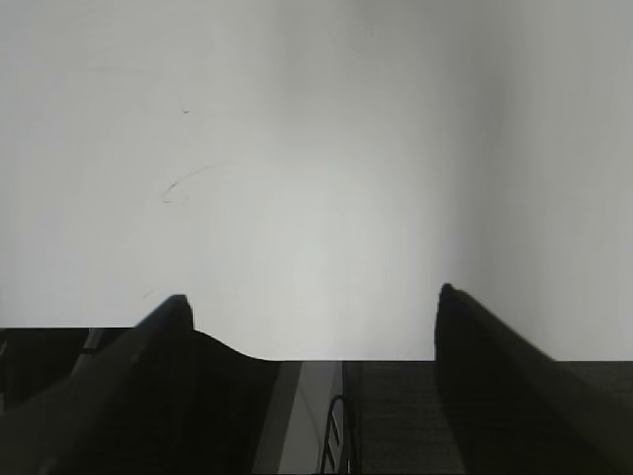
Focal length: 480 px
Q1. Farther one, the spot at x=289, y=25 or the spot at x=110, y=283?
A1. spot at x=110, y=283

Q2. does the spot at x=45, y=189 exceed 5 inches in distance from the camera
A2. Yes.

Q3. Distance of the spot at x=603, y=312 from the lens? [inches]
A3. 11.9

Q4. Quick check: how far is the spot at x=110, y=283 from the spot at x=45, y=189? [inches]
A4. 2.8

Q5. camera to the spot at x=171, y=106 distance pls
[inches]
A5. 11.5

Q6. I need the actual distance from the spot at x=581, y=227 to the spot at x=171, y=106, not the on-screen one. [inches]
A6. 10.0

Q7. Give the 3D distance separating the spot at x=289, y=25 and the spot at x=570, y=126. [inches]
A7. 6.7

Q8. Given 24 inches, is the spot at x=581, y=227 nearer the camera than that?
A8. Yes.

